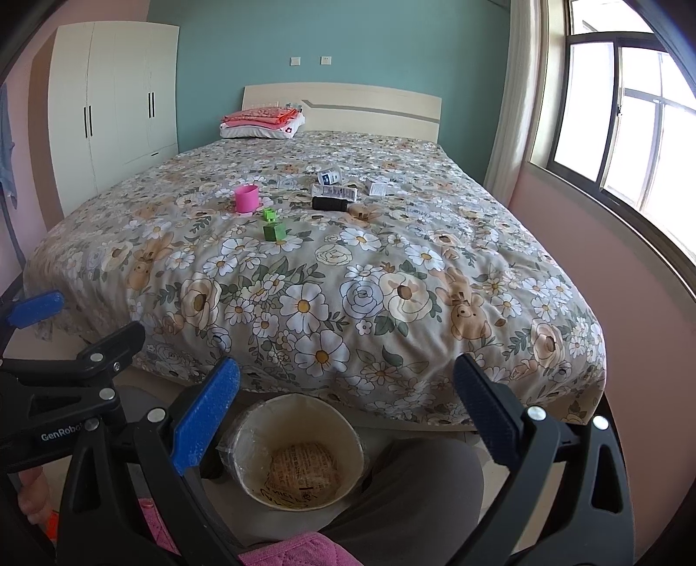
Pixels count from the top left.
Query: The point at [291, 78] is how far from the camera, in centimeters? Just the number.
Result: 183.6
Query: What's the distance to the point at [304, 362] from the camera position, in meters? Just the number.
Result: 0.386
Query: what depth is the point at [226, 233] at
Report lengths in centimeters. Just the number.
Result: 50.5
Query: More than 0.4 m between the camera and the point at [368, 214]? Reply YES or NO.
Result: YES.
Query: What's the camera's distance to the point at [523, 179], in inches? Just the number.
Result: 61.2
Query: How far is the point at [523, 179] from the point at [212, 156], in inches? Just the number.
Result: 83.9
